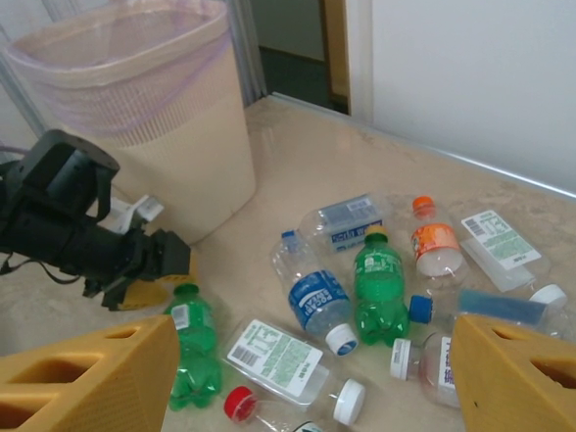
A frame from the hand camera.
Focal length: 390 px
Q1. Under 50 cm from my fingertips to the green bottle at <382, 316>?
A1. Yes

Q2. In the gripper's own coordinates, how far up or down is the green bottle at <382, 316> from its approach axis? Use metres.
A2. 0.238 m down

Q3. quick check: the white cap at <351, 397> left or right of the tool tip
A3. Right

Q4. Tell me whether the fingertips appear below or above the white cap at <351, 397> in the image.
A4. Above

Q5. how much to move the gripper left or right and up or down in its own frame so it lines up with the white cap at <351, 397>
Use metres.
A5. 0.036 m right; 0.270 m down

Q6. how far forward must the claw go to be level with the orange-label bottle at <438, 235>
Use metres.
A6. 0.345 m

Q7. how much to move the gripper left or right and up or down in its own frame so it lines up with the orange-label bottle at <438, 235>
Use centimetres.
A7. 15.6 cm right; 19.3 cm down

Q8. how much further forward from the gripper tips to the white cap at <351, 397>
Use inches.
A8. 6.9 in

